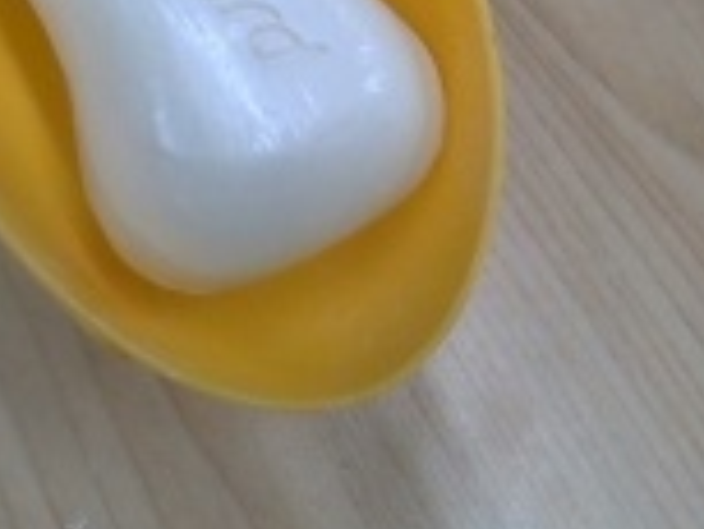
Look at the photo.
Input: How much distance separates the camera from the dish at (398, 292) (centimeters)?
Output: 13.5 cm
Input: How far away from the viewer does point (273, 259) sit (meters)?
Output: 0.133 m
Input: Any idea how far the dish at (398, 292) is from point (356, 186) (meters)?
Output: 0.015 m
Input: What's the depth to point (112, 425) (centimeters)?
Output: 16.8 cm
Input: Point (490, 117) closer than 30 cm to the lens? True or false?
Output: true
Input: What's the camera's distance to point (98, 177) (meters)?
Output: 0.129 m
